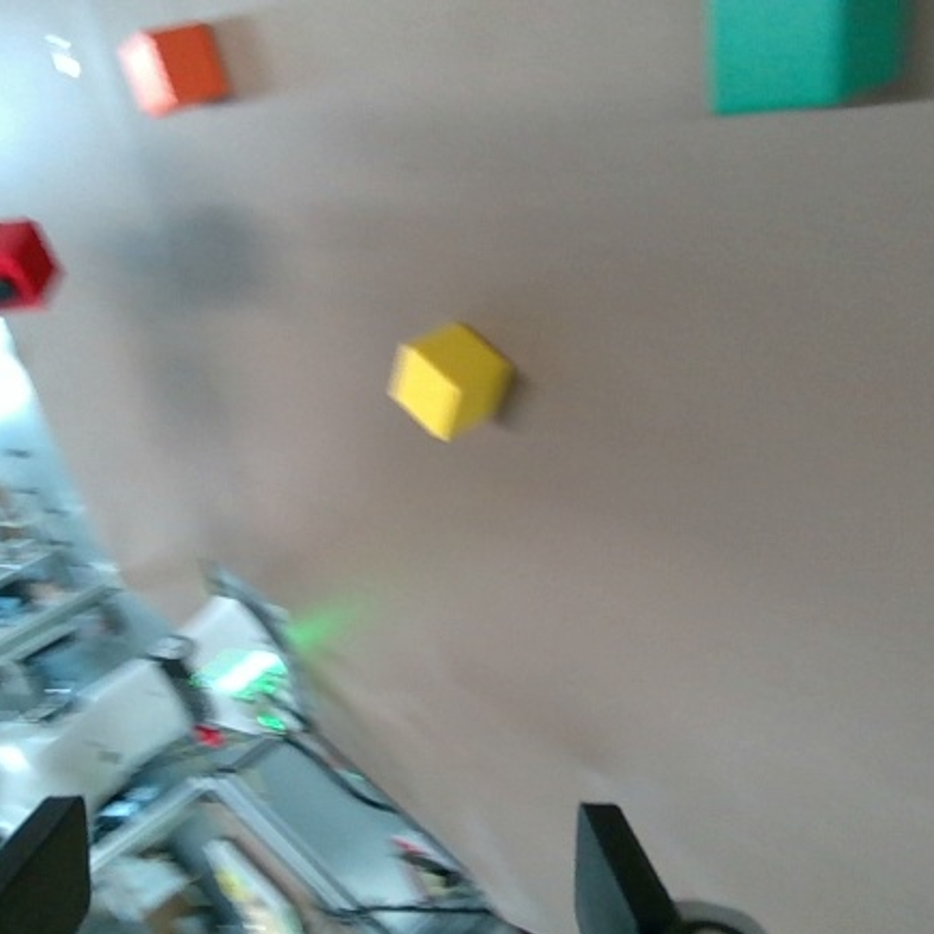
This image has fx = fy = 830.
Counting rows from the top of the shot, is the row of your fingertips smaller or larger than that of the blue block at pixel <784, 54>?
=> Larger.
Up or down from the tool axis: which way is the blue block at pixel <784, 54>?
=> Up.
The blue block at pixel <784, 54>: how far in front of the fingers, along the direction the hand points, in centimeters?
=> ~15.5 cm.
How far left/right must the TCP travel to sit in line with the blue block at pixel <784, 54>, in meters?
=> Right 0.152 m.
